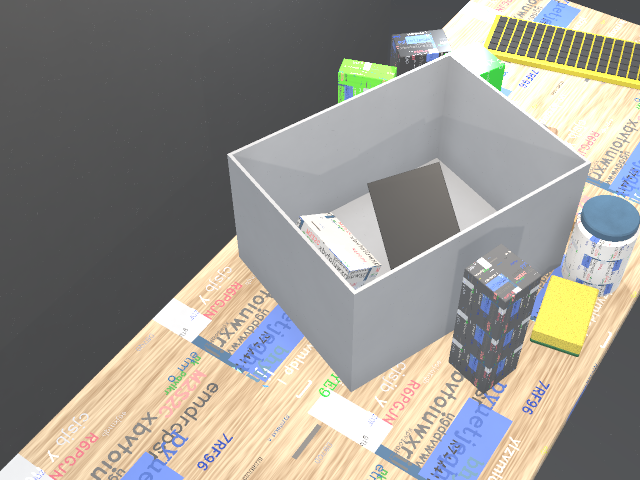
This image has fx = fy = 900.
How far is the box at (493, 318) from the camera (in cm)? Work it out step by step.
Real size ≈ 9.3 cm
Edges: (458, 309), (526, 328)
Size in pixels = √((526 - 458)² + (328 - 309)²) = 71 px
Depth = focal length · real size / size in pixels = 900 · 9.3 / 71 = 117.9 cm
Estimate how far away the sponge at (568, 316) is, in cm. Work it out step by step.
Real size ≈ 7.2 cm
Edges: (540, 307), (589, 323)
Size in pixels = √((589 - 540)² + (323 - 307)²) = 52 px
Depth = focal length · real size / size in pixels = 900 · 7.2 / 52 = 124.6 cm
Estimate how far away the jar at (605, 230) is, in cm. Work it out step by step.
Real size ≈ 13.6 cm
Edges: (585, 284), (618, 197)
Size in pixels = √((618 - 585)² + (284 - 197)²) = 93 px
Depth = focal length · real size / size in pixels = 900 · 13.6 / 93 = 131.6 cm
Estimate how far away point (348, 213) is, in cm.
146.4
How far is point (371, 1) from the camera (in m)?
2.07
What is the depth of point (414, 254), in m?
1.28
